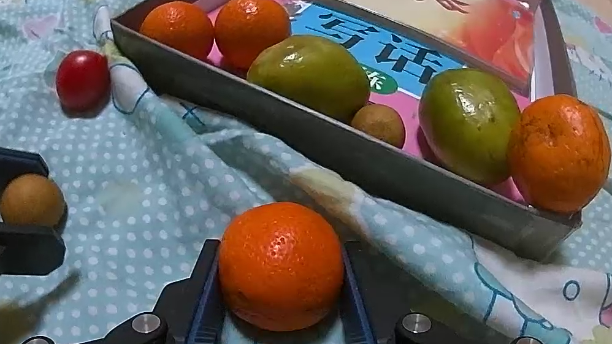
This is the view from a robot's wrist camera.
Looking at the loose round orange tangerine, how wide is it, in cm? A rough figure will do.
4

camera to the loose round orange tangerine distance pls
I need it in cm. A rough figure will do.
10

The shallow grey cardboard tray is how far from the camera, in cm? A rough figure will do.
12

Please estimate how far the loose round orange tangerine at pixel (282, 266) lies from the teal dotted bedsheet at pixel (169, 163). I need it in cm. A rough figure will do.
7

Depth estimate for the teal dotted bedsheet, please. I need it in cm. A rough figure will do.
14

